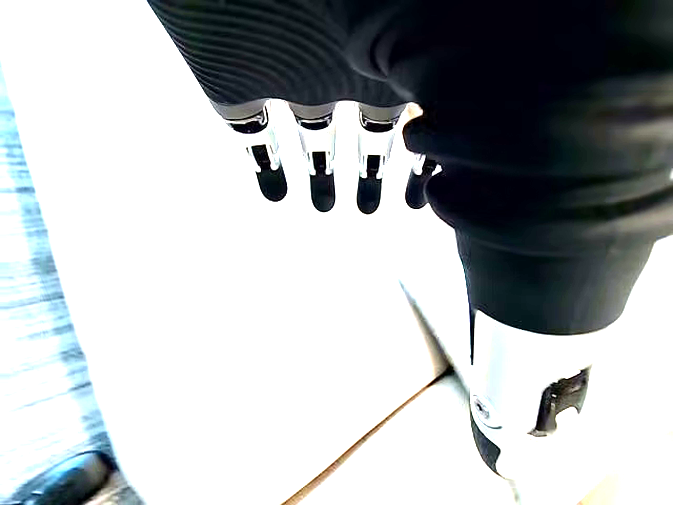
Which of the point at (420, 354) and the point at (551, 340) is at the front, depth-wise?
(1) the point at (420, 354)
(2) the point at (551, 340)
2
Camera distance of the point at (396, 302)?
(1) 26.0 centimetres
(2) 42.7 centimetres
2
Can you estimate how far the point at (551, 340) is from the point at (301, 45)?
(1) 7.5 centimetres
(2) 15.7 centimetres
1
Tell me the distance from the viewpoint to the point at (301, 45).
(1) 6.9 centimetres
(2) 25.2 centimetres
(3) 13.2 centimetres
1
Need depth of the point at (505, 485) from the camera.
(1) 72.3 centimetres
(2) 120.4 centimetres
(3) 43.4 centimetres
3
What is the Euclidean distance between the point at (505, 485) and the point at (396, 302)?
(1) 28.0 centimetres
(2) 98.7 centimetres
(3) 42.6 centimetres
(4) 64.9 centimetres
1
